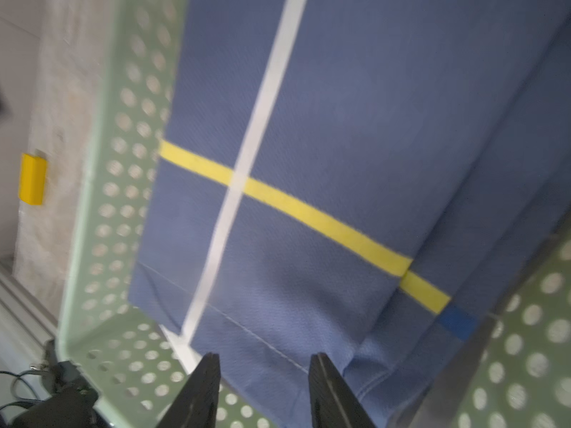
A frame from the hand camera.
1. Using depth, how far is the point at column 106, row 178 from the point at column 140, row 172 in cm?
2.5 centimeters
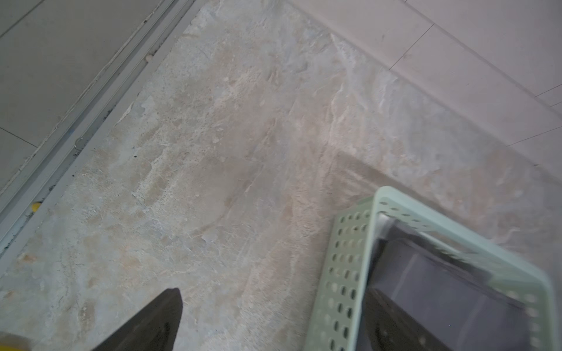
2. Using depth, how far is the point at column 452, row 120 from the point at column 158, row 198 in cm?
51.5 centimeters
